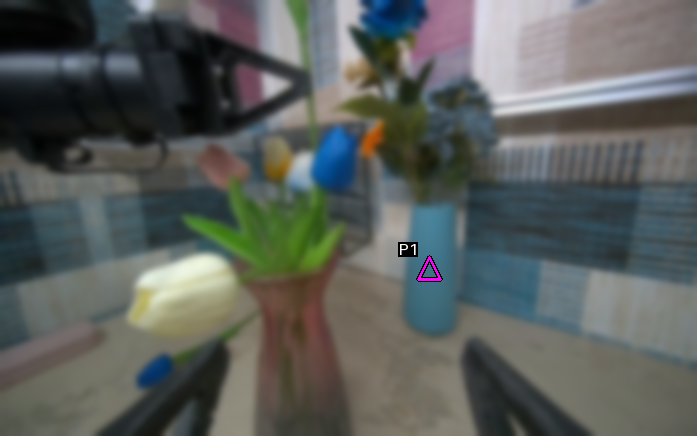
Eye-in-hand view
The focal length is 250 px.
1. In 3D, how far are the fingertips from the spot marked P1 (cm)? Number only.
35.9
